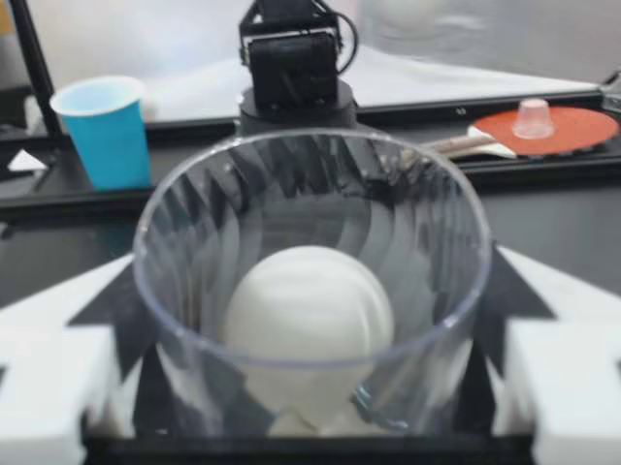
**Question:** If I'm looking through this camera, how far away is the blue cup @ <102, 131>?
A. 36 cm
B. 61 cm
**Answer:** B.

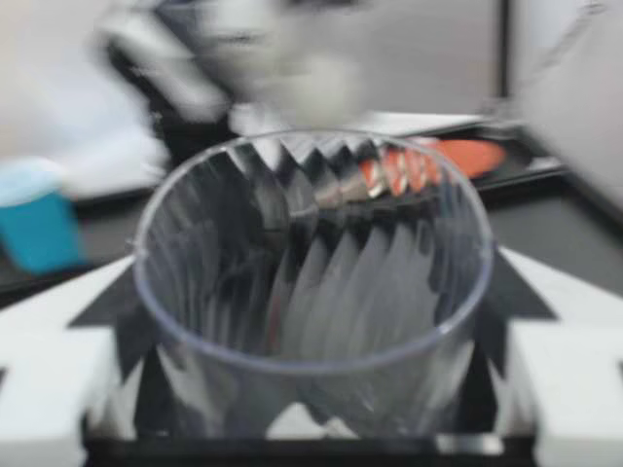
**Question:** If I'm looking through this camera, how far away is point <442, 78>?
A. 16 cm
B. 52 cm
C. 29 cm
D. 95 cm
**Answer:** D.

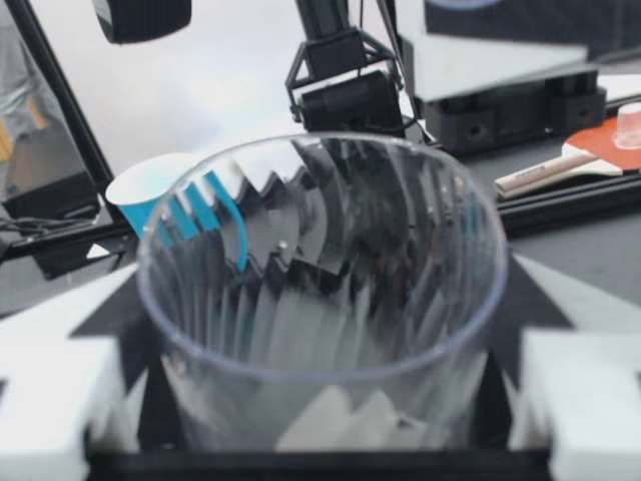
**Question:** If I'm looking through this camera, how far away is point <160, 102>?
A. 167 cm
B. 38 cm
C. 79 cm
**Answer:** C.

